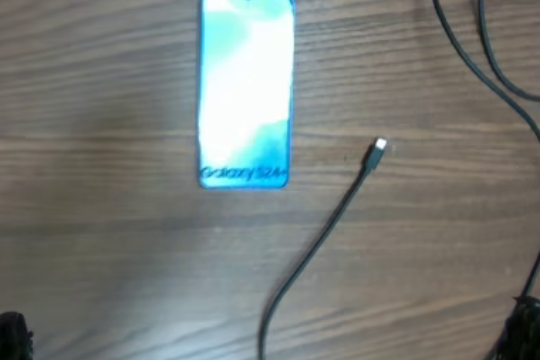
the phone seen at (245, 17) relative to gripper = Left: 0.8 centimetres, up: 2.2 centimetres, forward: 31.6 centimetres
